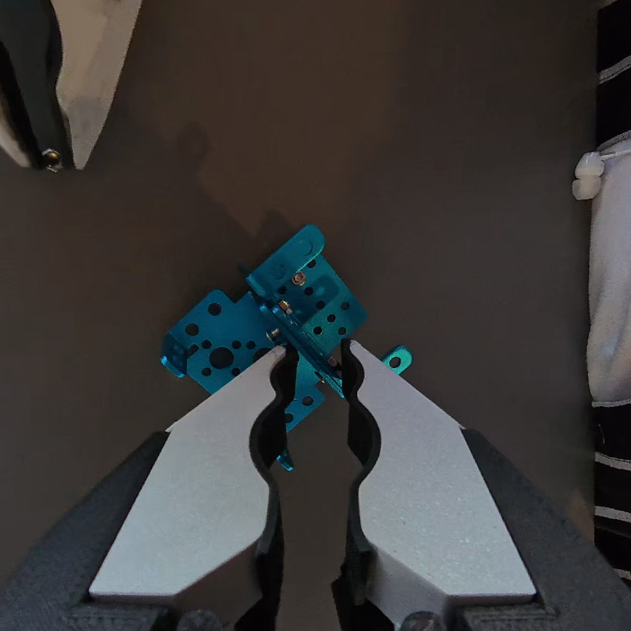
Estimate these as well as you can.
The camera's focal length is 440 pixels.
depth from camera for the dark table at (421, 91)

Around 19 cm.

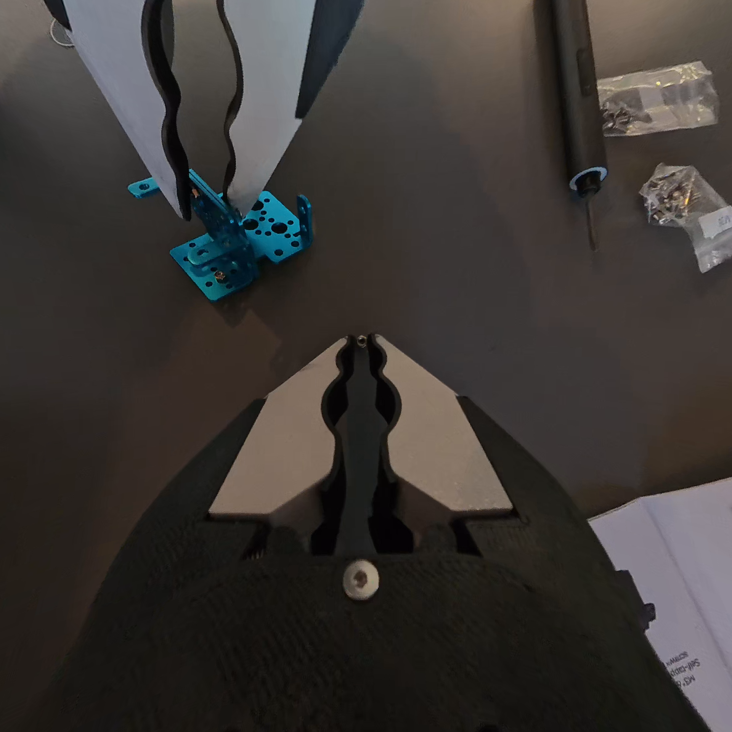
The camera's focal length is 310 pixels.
depth from camera for the black screwdriver at (570, 99)

Around 16 cm.

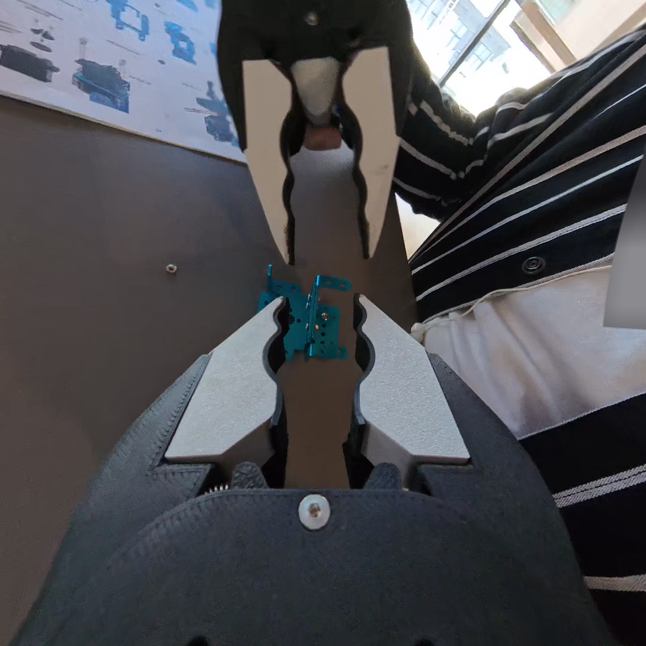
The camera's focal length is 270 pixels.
depth from camera for point (482, 48)

Around 271 cm.

